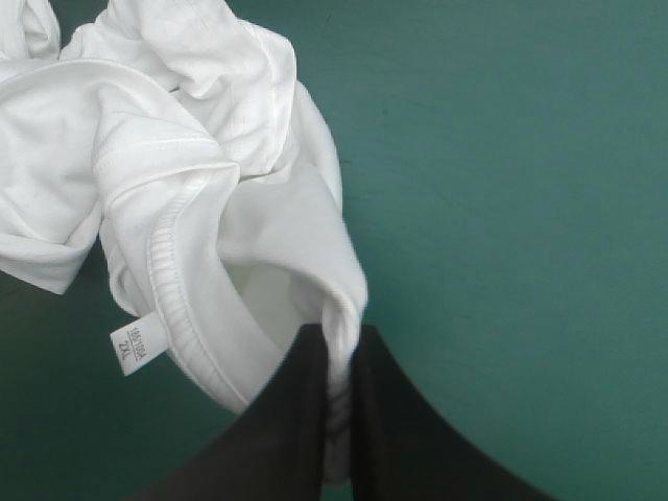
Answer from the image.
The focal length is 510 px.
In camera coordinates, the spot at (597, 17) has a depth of 0.301 m.
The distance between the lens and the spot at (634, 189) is 0.293 m.
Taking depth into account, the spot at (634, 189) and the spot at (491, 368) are 0.129 m apart.
